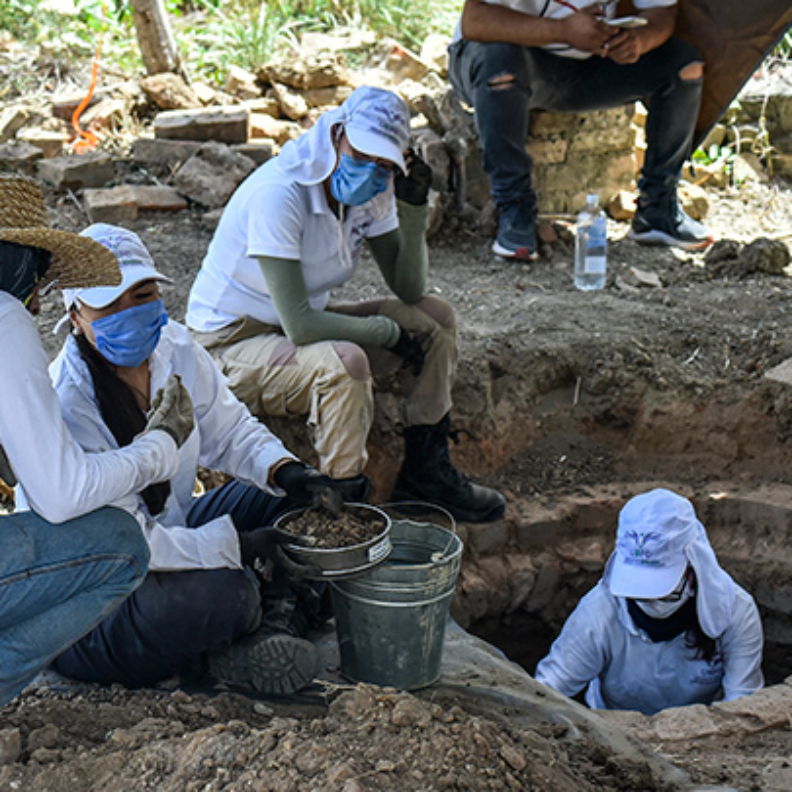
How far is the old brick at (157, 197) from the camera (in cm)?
702.3
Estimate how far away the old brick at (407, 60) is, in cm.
843.8
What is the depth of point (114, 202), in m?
6.87
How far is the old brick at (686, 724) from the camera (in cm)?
397.3
